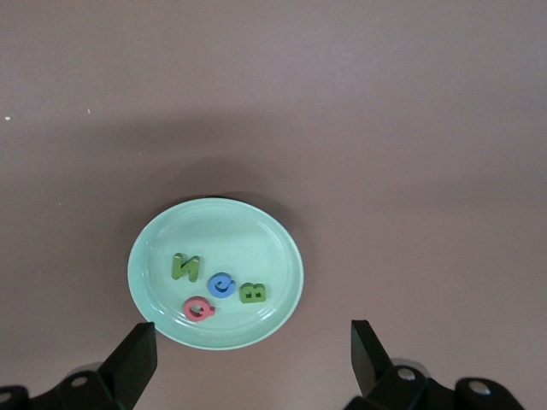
check: width of the light green plate at pixel [238, 241] < 100 millimetres? (Y/N)
N
